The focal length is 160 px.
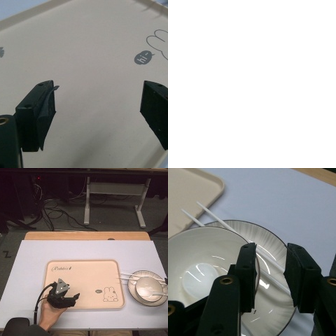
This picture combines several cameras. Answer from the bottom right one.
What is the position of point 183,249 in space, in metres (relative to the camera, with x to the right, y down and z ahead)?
(-0.081, -0.003, 0.191)

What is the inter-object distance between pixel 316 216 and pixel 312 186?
96 millimetres

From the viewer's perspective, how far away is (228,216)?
0.298 metres

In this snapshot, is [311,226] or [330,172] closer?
[311,226]

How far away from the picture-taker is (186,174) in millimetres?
343

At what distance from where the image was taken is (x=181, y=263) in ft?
0.641

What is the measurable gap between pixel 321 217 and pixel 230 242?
215 millimetres

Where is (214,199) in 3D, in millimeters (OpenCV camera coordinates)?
(-72, -100, 307)

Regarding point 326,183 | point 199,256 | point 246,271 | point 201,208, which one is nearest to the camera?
point 246,271

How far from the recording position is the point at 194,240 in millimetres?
191

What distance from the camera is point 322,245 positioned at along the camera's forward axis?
0.929 ft

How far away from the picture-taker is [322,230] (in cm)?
30.2

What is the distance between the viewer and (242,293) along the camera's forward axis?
78mm

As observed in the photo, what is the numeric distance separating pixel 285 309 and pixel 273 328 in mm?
30

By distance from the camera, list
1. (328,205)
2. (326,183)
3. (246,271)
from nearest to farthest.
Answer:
(246,271) → (328,205) → (326,183)

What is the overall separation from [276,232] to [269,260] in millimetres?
68

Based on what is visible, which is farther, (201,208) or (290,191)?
(290,191)

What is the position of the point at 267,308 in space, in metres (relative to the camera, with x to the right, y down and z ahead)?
(0.021, 0.076, 0.213)

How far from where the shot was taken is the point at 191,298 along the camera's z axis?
0.634 ft

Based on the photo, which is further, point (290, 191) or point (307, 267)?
point (290, 191)

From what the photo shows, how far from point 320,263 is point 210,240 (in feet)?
0.591

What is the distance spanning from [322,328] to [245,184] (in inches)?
13.25

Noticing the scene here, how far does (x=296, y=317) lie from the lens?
218 mm
